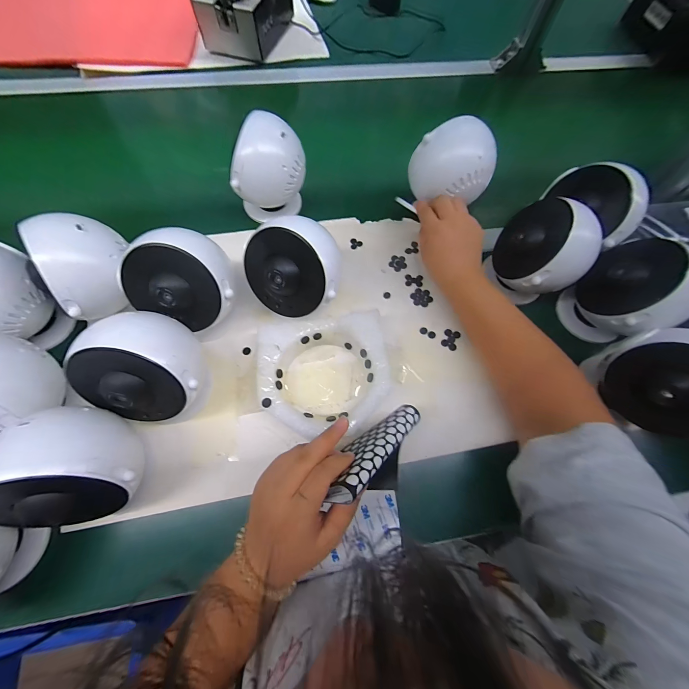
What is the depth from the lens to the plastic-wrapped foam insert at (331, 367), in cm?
34.2
